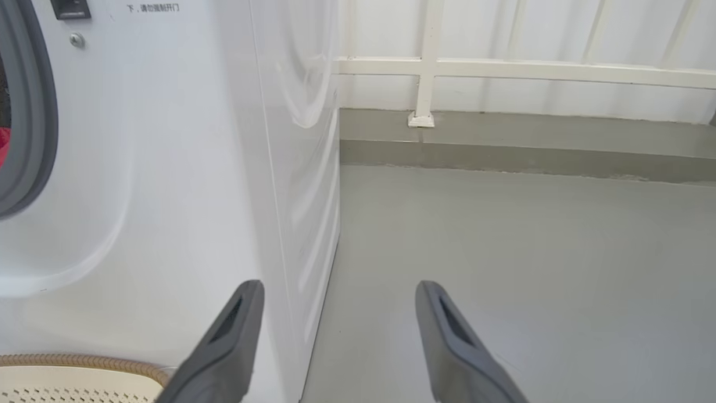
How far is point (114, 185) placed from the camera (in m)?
0.27

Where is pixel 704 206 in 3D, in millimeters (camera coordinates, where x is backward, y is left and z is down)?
(-946, -801, 15)

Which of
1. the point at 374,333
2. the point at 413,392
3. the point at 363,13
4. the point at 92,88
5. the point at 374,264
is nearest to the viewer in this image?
the point at 92,88

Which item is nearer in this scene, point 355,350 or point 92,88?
point 92,88

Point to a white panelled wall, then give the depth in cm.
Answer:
(570,27), 105.5 cm

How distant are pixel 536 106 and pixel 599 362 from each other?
2.671ft

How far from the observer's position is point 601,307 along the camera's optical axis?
669mm

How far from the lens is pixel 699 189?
1.00 metres

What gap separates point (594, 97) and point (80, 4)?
1.26 m

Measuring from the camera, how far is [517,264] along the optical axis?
0.76 meters

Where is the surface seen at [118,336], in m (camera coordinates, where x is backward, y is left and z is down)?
(-0.343, 0.230, 0.127)

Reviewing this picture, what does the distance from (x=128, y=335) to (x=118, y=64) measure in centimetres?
25.1

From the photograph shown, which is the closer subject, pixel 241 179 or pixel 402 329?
pixel 241 179

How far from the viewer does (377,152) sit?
1062 mm

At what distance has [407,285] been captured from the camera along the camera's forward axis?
69.7 cm

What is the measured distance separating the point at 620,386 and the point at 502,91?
85.1 cm

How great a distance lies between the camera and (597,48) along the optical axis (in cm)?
107.4

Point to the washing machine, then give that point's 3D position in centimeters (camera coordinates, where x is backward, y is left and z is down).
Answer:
(180, 144), at (-23.6, 10.8, -3.4)

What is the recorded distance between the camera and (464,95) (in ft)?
3.88
